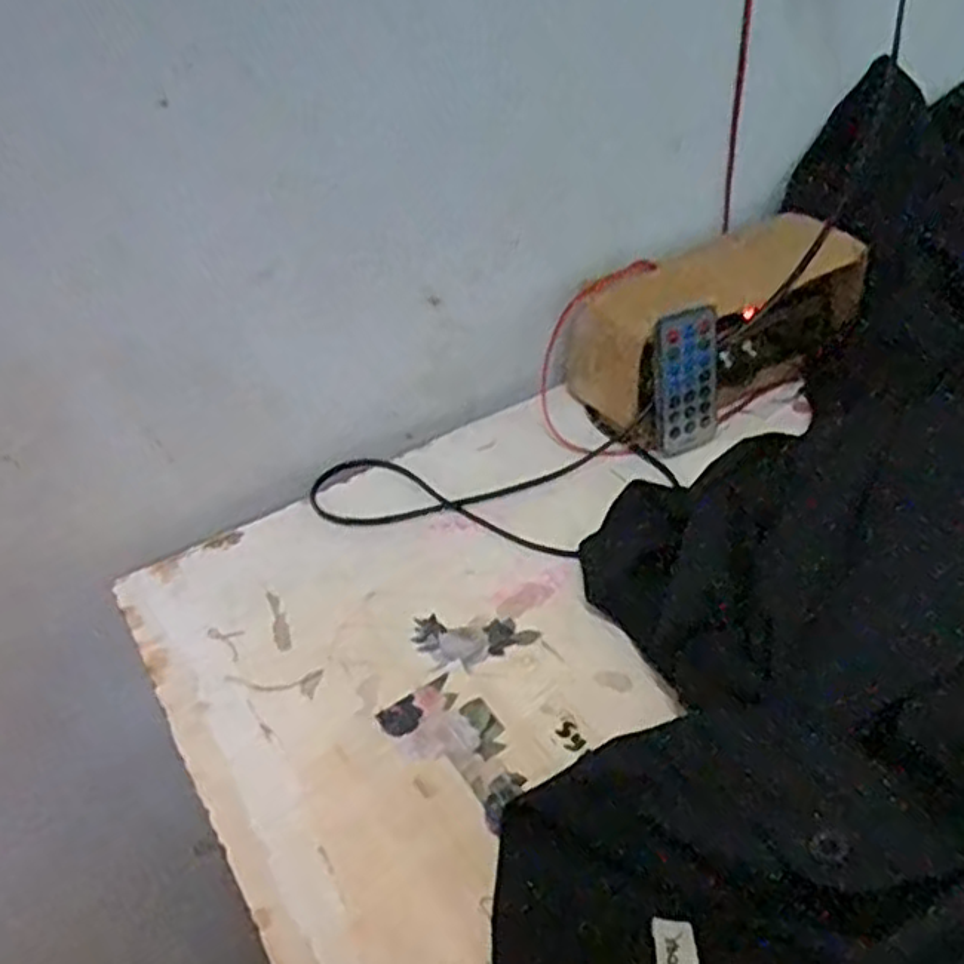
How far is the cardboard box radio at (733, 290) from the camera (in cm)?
55.1
